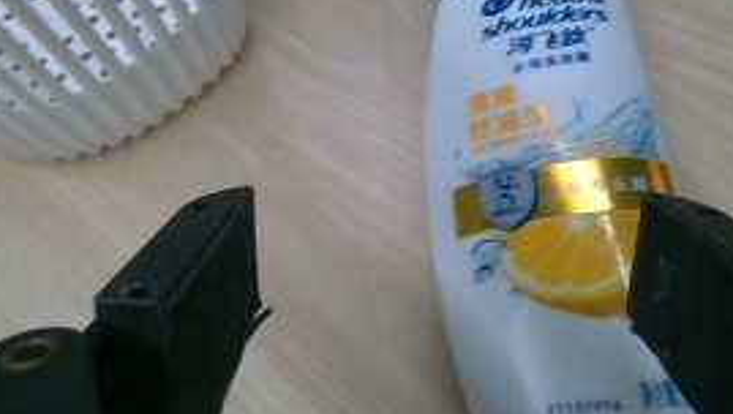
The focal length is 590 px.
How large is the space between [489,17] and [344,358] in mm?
99

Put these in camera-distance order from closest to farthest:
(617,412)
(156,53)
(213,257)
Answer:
(213,257) → (617,412) → (156,53)

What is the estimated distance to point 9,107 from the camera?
0.16 meters

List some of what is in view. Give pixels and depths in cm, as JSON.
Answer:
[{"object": "basket wall", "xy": [28, 6], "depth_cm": 13.5}, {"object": "bottle", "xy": [546, 224], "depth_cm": 12.9}]

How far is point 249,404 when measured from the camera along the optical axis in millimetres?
155

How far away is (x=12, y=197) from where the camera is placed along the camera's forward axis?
0.19 meters

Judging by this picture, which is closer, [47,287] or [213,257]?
[213,257]

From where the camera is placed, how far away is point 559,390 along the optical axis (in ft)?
0.40

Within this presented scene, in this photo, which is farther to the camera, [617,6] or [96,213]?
[96,213]

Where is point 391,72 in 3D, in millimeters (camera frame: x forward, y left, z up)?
(193, -8, 45)

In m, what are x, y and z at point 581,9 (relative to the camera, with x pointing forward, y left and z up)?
(0.151, -0.056, 0.052)

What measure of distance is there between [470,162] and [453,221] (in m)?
0.01

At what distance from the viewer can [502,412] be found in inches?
4.91

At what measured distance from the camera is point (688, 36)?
0.18 m

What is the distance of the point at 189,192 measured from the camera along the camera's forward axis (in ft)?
0.60

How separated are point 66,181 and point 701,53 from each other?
206 mm

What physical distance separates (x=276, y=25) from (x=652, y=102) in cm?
12.7

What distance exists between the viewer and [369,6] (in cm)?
20.7
